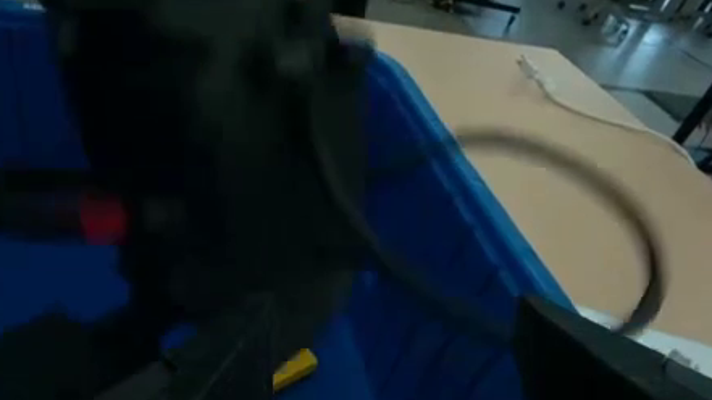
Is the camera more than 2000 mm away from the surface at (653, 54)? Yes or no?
yes
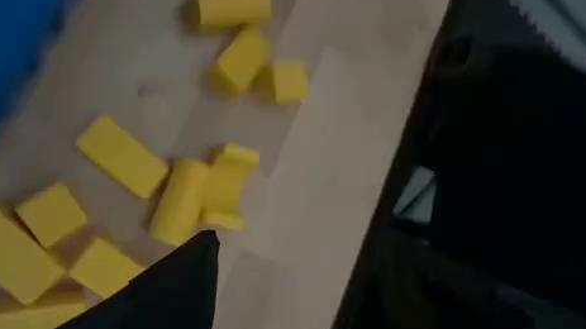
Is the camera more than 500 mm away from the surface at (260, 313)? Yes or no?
no
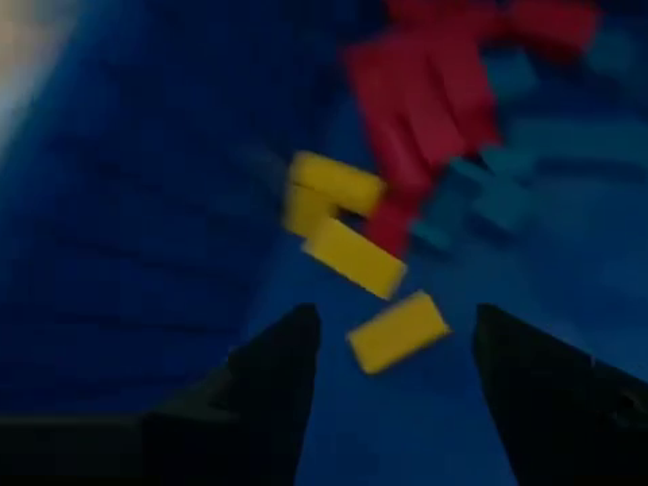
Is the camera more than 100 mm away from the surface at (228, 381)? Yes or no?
no
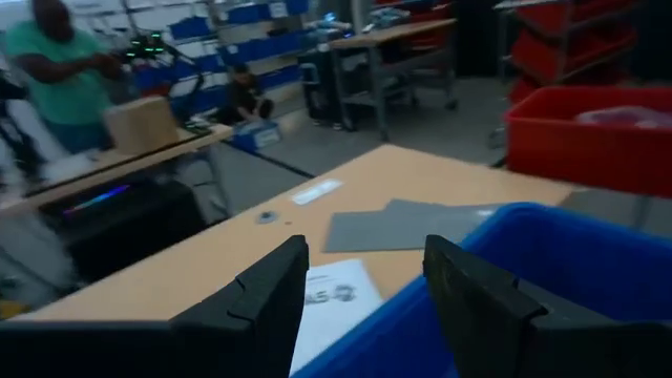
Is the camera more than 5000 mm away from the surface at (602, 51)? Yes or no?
no
